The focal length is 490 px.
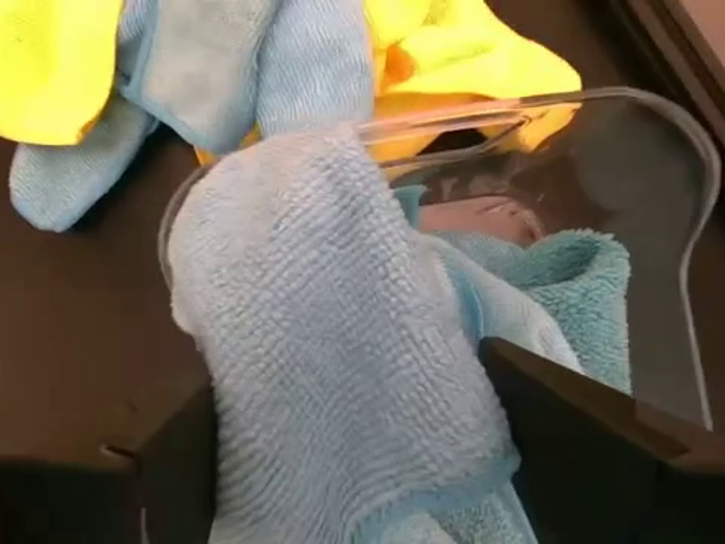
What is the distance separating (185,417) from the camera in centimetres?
6.7

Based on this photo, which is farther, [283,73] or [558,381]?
[283,73]

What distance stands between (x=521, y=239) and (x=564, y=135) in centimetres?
5.6

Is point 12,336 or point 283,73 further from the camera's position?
point 12,336

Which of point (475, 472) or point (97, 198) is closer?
point (475, 472)

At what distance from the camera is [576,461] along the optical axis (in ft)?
0.25

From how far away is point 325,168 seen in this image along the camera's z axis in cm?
9.3

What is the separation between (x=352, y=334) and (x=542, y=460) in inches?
1.49

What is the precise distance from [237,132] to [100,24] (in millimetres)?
88

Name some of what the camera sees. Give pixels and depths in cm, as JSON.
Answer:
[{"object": "teal towel", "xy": [583, 306], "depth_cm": 16.4}]

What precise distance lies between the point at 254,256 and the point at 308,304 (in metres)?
0.01

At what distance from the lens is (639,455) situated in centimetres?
6.4

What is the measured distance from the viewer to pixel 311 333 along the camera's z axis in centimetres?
9.0

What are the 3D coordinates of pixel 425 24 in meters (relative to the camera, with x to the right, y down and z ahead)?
(0.027, -0.110, 0.220)

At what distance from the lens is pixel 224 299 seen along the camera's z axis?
0.298 feet

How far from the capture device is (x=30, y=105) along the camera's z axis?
226 mm

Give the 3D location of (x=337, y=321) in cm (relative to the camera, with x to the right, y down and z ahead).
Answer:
(-0.5, 0.9, 9.1)

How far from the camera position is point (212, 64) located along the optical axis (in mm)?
193
